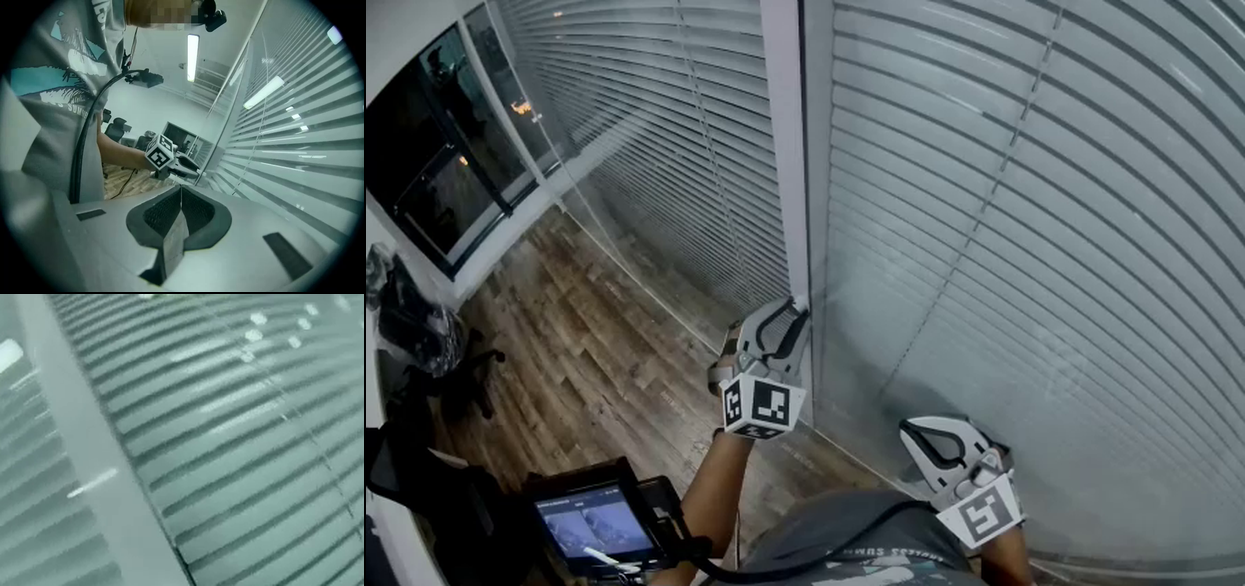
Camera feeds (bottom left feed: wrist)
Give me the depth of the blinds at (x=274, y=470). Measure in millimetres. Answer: 187 mm.
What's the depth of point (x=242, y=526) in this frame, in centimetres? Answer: 16.4 cm.
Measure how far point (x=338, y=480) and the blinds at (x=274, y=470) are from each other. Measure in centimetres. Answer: 7.7 cm.
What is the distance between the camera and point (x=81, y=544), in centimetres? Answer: 14.1 cm.
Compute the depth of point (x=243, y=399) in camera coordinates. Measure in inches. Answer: 8.5 in.
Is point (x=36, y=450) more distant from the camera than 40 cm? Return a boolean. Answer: False
